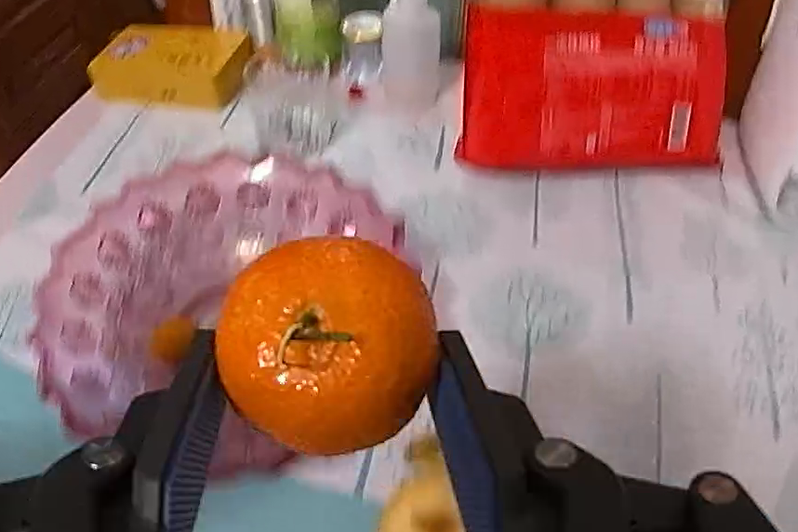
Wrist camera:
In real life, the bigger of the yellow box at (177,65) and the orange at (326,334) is the yellow box.
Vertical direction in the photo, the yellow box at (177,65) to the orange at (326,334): down.
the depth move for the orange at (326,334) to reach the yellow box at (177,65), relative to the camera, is farther
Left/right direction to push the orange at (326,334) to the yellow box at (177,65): left.
